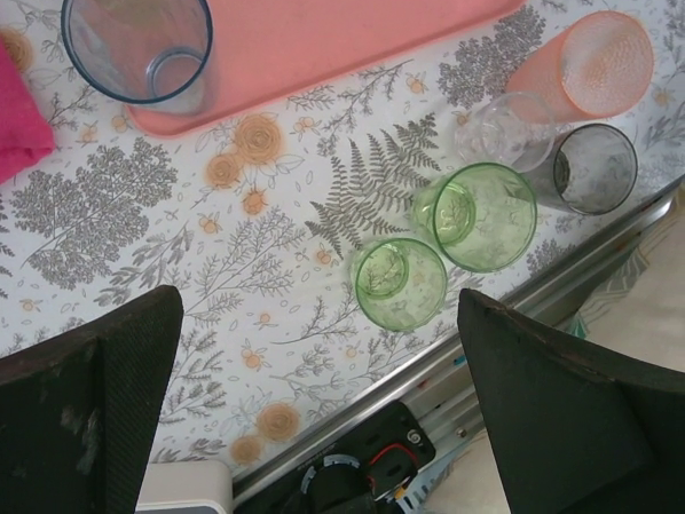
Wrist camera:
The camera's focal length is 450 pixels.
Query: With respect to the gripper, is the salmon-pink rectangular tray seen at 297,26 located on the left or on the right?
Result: Left.
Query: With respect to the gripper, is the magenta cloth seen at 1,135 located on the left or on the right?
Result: Left.
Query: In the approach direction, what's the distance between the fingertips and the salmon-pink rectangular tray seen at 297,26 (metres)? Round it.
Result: 0.32 m.
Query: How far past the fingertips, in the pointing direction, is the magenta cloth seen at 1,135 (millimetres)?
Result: 205 mm.
